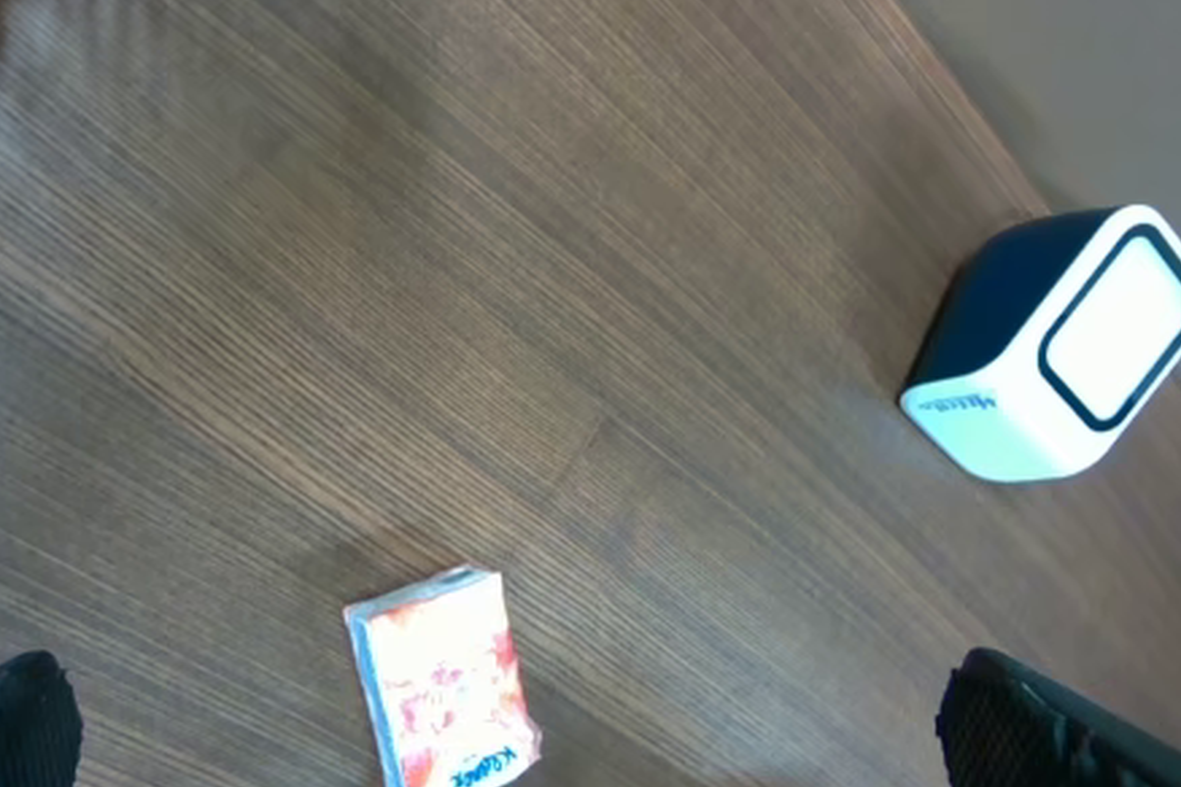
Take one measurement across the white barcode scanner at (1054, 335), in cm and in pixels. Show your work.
Actual size ~ 10.6 cm
Edge pixels: (977, 254), (1130, 416)
Size in the image = sqrt((1130 - 977)**2 + (416 - 254)**2) = 223 px
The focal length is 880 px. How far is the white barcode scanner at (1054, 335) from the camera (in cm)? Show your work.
Distance = focal length * actual size / size in the image = 880 * 10.6 / 223 = 41.8 cm
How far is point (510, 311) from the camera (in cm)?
34.4
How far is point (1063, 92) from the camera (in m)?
0.462
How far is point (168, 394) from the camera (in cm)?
28.6
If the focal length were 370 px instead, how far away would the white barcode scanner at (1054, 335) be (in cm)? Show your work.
Distance = focal length * actual size / size in the image = 370 * 10.6 / 223 = 17.6 cm
